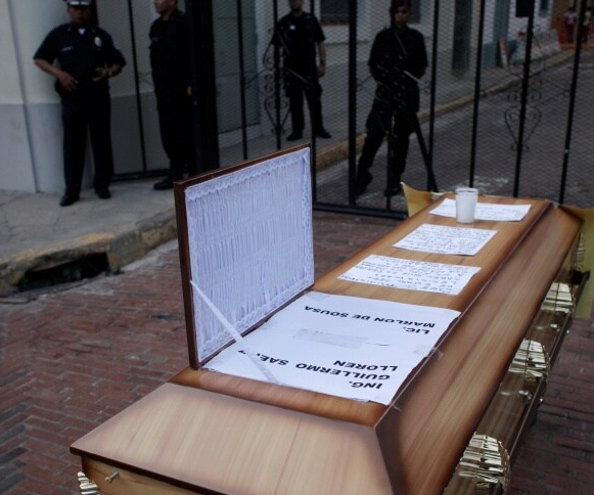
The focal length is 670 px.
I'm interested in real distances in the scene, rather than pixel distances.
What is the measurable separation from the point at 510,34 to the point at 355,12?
32.9 feet

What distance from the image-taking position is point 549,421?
2.92 m

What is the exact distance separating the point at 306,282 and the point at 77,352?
230cm

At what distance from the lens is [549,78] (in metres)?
15.2

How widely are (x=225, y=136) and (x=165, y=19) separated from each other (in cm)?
229

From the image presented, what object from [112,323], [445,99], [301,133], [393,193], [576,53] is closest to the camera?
[112,323]

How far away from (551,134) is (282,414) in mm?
9835

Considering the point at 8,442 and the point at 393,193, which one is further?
the point at 393,193

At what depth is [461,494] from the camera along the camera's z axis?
1.44 metres

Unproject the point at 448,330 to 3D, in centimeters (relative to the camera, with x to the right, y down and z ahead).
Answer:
(35, 19, 154)

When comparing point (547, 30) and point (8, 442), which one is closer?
point (8, 442)

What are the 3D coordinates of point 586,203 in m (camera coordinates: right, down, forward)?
(2.68, -0.41, 6.16)

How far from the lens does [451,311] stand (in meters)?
1.65

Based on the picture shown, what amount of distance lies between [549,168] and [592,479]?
234 inches

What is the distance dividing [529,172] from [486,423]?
21.9 feet

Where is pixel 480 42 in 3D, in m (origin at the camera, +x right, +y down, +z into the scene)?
(1.33, -1.49, 4.83)

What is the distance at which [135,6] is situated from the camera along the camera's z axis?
266 inches

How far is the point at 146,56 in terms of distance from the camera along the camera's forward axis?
6.91m

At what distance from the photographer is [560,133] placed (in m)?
10.0

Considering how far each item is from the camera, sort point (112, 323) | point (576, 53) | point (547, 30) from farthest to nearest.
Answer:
point (547, 30) → point (576, 53) → point (112, 323)

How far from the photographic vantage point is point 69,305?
4367mm

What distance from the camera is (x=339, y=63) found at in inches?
378

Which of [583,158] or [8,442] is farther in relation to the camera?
[583,158]
